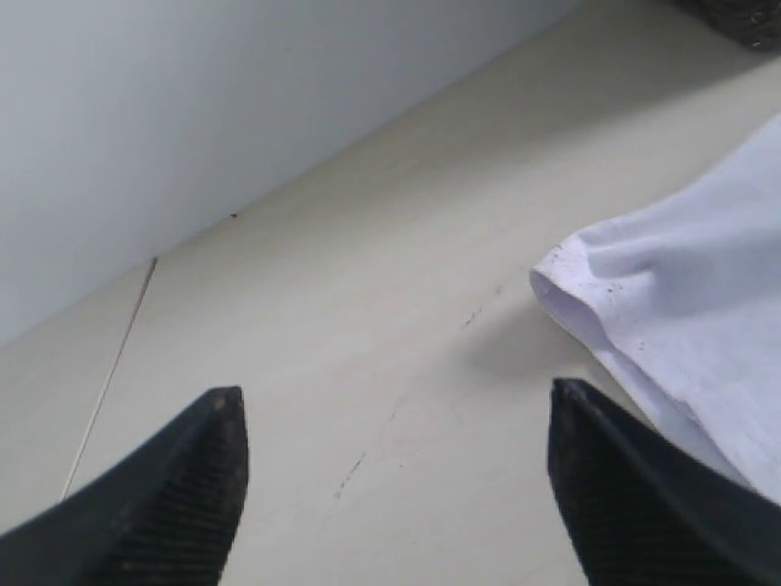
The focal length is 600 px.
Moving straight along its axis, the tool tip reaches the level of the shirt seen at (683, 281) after 190 millimetres.
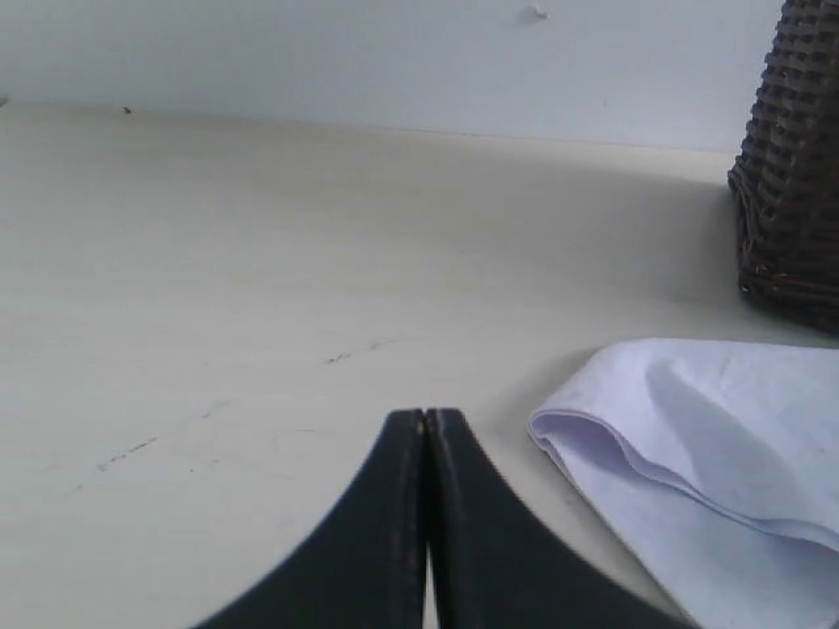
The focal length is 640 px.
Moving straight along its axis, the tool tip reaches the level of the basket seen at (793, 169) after 313 millimetres.
